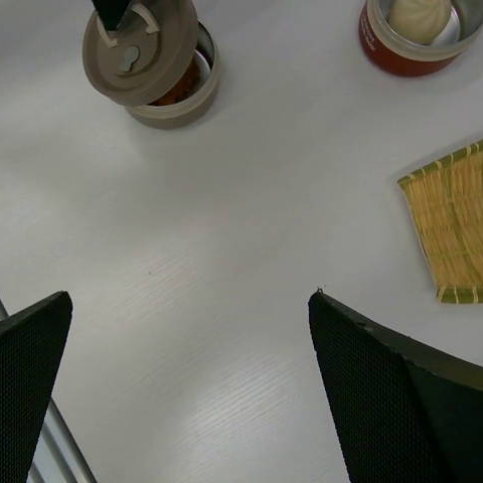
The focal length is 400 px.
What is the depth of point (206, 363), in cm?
40.6
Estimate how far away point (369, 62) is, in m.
0.434
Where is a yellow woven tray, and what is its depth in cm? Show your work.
Pixel: (462, 196)
Endpoints: (458, 150), (458, 303)
Size in pixels = 303 - 150 = 153 px
Real size ≈ 14.9 cm
Distance from the camera = focal length · real size / size in pixels = 400 · 14.9 / 153 = 39.0 cm
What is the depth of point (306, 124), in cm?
43.0
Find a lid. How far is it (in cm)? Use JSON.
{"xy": [133, 64], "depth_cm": 34.8}
